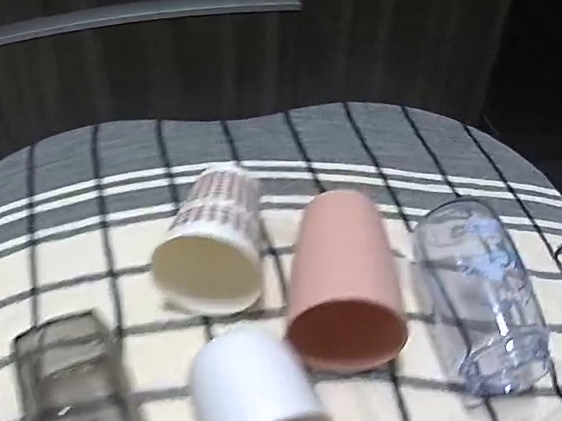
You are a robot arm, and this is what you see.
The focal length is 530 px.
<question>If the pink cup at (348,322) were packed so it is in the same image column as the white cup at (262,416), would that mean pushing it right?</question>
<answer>no</answer>
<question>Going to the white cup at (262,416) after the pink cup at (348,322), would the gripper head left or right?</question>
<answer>left</answer>
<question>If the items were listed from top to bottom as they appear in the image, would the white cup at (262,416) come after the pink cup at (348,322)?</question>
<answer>yes</answer>
